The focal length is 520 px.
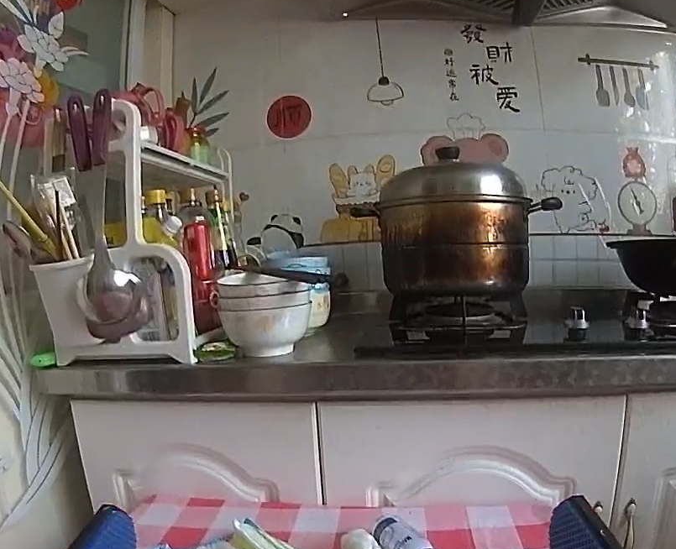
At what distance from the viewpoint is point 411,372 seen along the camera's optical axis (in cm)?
59.9

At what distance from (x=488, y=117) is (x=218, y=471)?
0.915 meters

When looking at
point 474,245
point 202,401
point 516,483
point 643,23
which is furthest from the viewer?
point 643,23

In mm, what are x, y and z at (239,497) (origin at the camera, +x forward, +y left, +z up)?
(671, 141, -312)

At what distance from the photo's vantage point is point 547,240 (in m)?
1.084

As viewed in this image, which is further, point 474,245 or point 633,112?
point 633,112

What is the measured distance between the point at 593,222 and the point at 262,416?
0.849 metres

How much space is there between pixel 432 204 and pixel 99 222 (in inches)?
18.73

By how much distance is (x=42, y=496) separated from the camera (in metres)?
0.707

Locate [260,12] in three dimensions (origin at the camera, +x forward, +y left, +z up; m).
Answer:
(1.166, 0.189, 0.666)

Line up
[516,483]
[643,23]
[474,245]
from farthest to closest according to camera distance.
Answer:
[643,23]
[474,245]
[516,483]

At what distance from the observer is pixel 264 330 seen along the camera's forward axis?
2.182 ft

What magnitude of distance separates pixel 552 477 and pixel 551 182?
2.304 ft

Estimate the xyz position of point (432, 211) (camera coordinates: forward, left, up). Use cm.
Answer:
(77.3, -14.2, 9.9)

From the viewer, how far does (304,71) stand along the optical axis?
1.158m

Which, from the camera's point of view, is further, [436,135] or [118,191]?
[436,135]

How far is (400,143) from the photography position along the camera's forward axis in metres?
1.130

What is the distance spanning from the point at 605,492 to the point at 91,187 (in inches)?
31.84

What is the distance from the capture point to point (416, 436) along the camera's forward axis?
62.7 centimetres

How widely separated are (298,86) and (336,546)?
3.241 feet

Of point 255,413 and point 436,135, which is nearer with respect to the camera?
point 255,413

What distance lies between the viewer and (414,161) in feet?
3.702

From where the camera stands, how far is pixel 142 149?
702 millimetres
